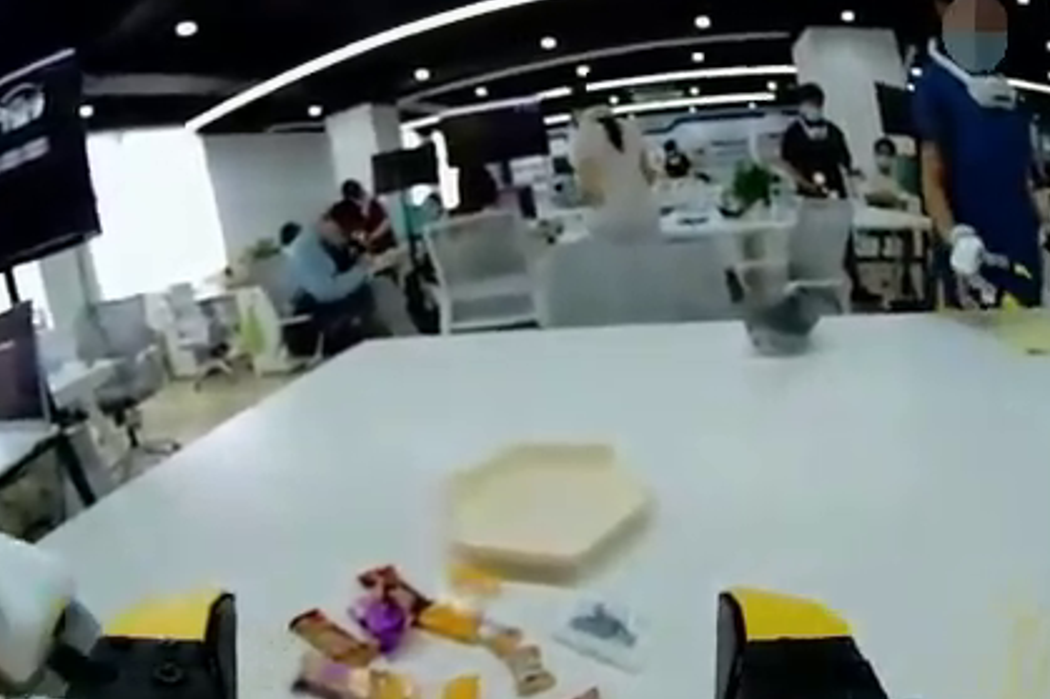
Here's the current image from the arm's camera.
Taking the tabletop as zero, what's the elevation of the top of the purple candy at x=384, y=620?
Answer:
0.8 inches.
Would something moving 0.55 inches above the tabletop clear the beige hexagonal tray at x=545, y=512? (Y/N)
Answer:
N.
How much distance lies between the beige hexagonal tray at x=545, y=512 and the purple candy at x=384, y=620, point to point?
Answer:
8.1 inches.
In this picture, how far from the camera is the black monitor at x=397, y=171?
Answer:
160.6 inches.
